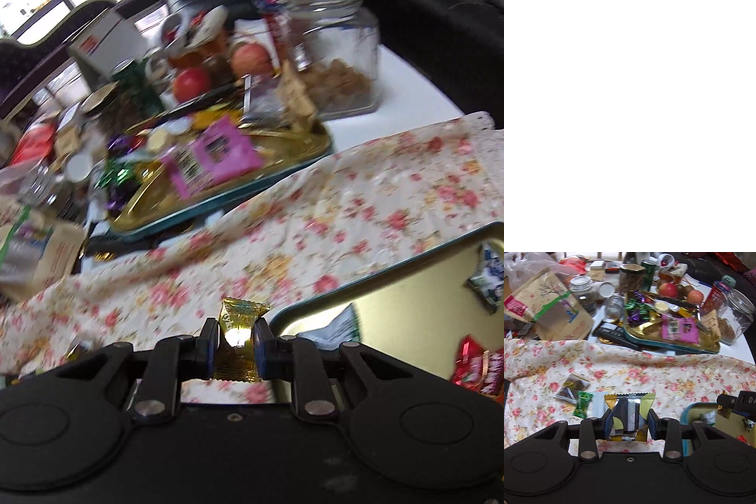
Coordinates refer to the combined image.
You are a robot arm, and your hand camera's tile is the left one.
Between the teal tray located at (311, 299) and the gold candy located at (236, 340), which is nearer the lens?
gold candy
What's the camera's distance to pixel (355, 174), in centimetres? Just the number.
31.8
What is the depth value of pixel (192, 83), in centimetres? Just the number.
42.8
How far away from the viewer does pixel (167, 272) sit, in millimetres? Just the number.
348
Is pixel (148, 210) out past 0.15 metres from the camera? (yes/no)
yes
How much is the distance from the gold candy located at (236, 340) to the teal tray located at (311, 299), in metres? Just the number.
0.143
